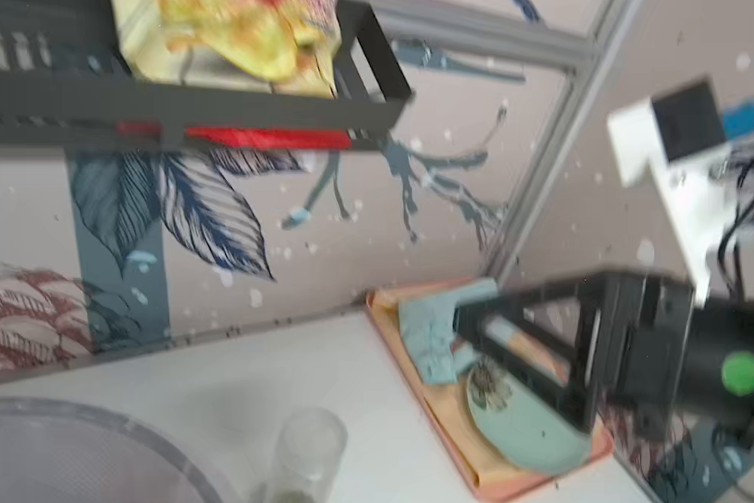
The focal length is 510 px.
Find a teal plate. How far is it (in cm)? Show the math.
Pixel: (518, 424)
Opposite edges: (466, 385), (575, 467)
Size in pixels = √((575 − 466)² + (467 − 385)²) = 136 px
True size ≈ 18.4 cm
Distance = focal length × true size / size in pixels = 510 × 18.4 / 136 = 69.0 cm
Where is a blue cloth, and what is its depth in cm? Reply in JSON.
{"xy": [428, 314], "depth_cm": 79.5}
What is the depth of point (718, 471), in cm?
72.4
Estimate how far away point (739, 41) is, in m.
0.611
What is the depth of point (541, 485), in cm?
67.8
